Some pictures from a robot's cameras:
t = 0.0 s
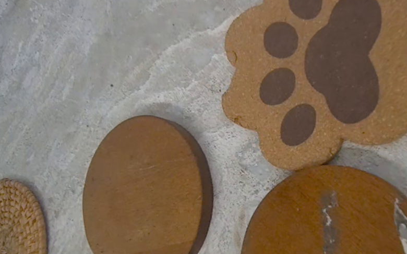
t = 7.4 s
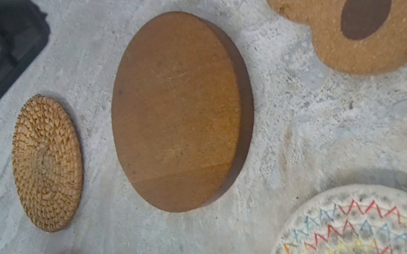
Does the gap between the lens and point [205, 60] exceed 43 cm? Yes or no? no
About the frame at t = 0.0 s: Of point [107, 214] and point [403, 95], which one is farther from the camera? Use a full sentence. Looking at point [403, 95] and point [107, 214], the one further back is point [107, 214].
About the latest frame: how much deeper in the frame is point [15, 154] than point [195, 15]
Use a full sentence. Compared with point [195, 15], point [15, 154] is farther from the lens by 14.6 cm.
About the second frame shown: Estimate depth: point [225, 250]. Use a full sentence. The range from the camera to point [225, 250] is 20.2 cm.
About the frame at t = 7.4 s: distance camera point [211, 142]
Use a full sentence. Along the camera's viewing axis, point [211, 142] is 19.7 cm out.
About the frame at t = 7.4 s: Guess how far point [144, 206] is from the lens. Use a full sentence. The camera sees point [144, 206] at a depth of 25.3 cm.
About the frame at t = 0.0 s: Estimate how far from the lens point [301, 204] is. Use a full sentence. Point [301, 204] lies at roughly 18.4 cm from the camera.
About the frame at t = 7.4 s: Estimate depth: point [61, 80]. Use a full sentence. As far as I can tell, point [61, 80] is 32.6 cm from the camera.
